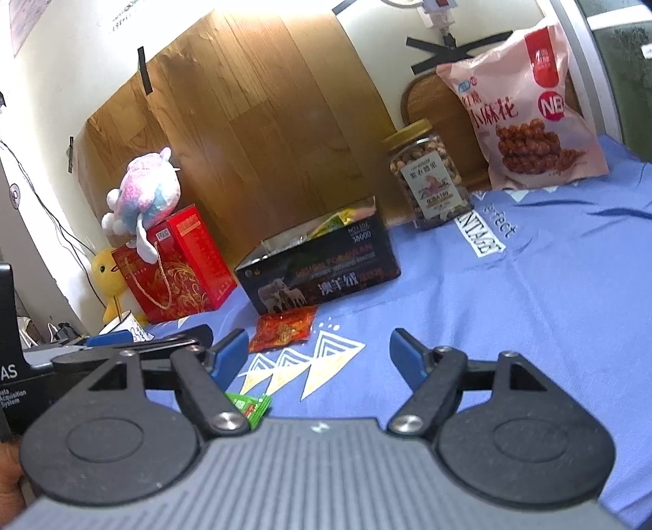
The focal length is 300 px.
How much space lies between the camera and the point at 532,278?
222 mm

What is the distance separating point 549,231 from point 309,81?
0.429 meters

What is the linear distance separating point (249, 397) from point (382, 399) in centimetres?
12.1

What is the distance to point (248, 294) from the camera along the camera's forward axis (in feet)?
1.320

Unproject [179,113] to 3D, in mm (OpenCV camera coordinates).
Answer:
(-280, -302, 512)

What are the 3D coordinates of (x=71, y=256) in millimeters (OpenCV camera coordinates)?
(-738, -23, 681)

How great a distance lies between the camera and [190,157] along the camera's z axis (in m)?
0.554

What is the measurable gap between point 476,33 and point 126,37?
0.723 metres

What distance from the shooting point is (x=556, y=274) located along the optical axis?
20.8 cm

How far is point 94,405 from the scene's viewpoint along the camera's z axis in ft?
0.164

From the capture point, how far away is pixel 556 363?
0.149 m

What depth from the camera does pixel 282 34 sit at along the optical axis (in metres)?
0.416

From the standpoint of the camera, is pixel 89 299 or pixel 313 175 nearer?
pixel 313 175

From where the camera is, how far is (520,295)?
21.5 cm

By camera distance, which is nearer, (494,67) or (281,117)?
(494,67)

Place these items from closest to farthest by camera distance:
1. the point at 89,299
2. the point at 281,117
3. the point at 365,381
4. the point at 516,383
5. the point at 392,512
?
the point at 392,512
the point at 516,383
the point at 365,381
the point at 281,117
the point at 89,299

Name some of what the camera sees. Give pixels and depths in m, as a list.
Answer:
- green packet [250, 407]: 0.243 m

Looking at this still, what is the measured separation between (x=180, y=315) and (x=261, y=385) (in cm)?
37.0
